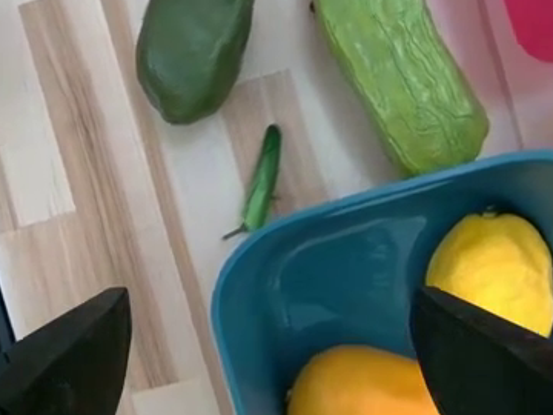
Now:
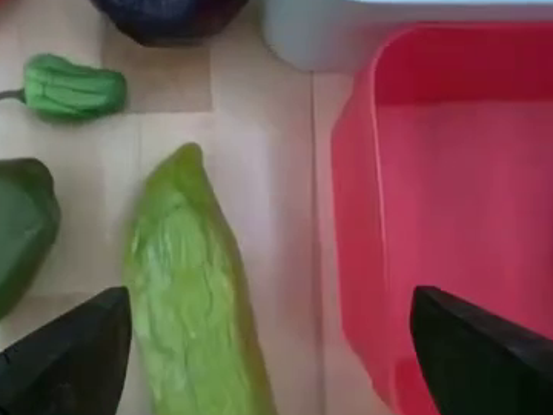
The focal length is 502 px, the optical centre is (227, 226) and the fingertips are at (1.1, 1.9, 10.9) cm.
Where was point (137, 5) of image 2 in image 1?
out of view
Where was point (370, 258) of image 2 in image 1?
out of view
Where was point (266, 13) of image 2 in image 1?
out of view
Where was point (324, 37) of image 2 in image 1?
out of view
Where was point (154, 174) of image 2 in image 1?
out of view
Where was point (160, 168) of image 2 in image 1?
out of view
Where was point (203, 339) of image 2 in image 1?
[403, 35]
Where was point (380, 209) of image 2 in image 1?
out of view
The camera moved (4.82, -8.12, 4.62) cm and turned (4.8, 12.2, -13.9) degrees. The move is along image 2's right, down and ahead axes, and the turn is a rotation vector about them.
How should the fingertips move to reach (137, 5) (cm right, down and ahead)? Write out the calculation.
Match in image 1: out of view, so can't triangulate
Depth by eye: about 16.7 cm
Right of the camera = (x - centre x) * depth / focal length = (137 - 227) * 16.7 / 502 = -3.0 cm
Down from the camera = (y - centre y) * depth / focal length = (5 - 226) * 16.7 / 502 = -7.4 cm
From the fingertips = (right, down, depth) - fingertips = (-3.0, -7.4, 16.7) - (1.1, 1.9, 10.9) = (-4.1, -9.3, 5.8) cm
Between the fingers? no
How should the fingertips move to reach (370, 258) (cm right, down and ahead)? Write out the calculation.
Match in image 1: out of view, so can't triangulate
Depth by eye: about 16.2 cm
Right of the camera = (x - centre x) * depth / focal length = (370 - 227) * 16.2 / 502 = 4.6 cm
Down from the camera = (y - centre y) * depth / focal length = (258 - 226) * 16.2 / 502 = 1.0 cm
From the fingertips = (right, down, depth) - fingertips = (4.6, 1.0, 16.2) - (1.1, 1.9, 10.9) = (3.5, -0.9, 5.3) cm
Between the fingers? no
